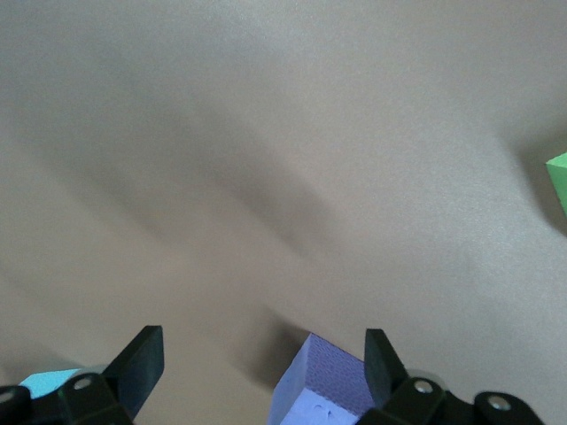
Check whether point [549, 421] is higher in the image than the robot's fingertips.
no

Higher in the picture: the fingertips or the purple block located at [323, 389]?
the fingertips

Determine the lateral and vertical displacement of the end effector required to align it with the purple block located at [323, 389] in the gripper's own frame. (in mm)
right 33, down 48

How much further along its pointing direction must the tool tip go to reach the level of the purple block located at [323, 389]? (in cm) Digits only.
4.2

